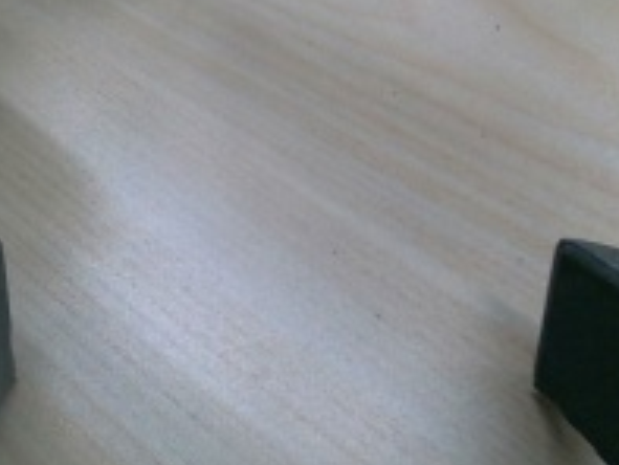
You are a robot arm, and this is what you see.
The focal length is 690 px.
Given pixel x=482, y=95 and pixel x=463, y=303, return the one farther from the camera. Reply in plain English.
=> Pixel x=482, y=95 sits farther back.
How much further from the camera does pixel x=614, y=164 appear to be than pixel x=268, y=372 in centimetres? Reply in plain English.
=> Close to 2.6 centimetres.
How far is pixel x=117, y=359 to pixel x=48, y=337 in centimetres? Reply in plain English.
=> Estimated: 1.1 centimetres.
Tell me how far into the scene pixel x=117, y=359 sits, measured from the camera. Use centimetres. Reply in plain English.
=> About 10.0 centimetres from the camera.
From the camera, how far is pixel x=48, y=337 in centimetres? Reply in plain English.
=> I'd estimate 10.1 centimetres.
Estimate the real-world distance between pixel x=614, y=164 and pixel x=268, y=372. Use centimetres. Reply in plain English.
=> My estimate is 7.2 centimetres.
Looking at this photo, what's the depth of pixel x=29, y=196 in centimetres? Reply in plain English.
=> I'd say 11.2 centimetres.
